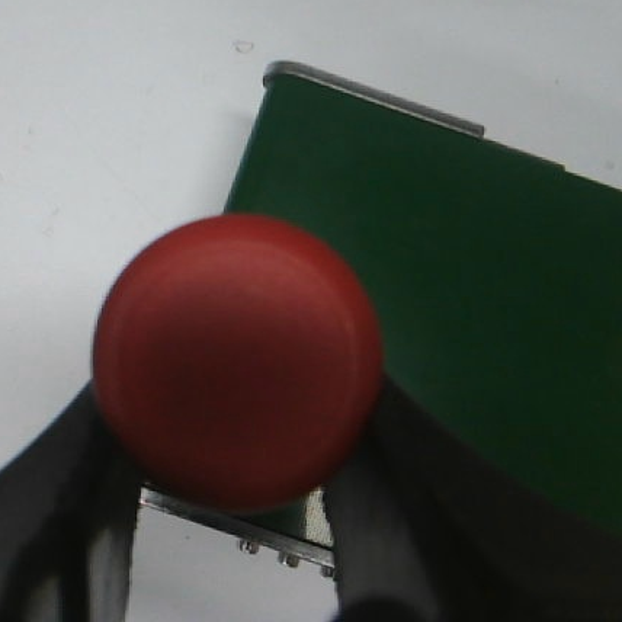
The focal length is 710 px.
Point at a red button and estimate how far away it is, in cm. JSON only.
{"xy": [239, 356], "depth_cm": 9.2}
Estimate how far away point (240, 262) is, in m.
0.095
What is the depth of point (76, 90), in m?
0.320
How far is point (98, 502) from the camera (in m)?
0.087
